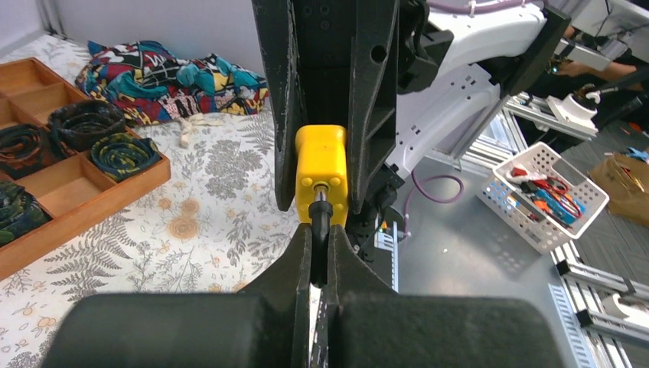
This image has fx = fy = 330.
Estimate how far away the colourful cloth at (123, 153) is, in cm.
47.8
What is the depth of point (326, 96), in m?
0.212
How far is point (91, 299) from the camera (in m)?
0.034
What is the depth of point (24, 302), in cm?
39.1
